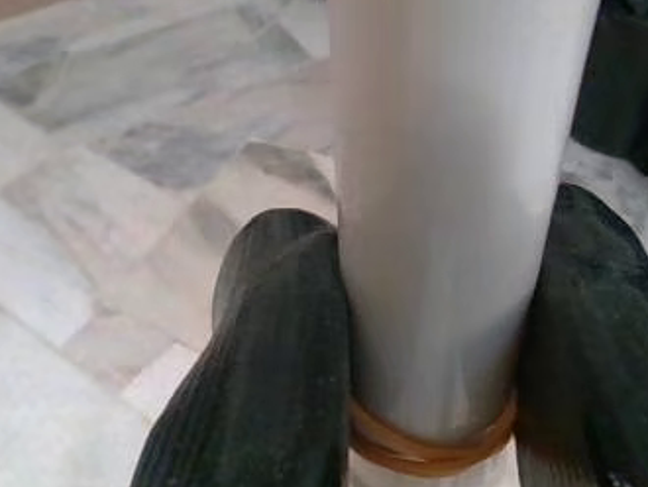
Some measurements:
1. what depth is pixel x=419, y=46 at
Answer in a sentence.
In this image, the depth of pixel x=419, y=46 is roughly 61 millimetres.
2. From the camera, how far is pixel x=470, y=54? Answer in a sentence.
The image puts pixel x=470, y=54 at a depth of 61 millimetres.
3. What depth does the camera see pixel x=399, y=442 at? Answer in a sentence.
From where the picture was taken, pixel x=399, y=442 is about 89 millimetres away.
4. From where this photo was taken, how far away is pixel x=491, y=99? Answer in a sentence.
From the viewpoint of this photo, pixel x=491, y=99 is 63 millimetres away.
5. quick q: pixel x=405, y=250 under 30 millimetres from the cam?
no
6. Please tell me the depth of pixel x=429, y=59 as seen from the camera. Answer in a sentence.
The estimated depth of pixel x=429, y=59 from the camera is 62 millimetres.
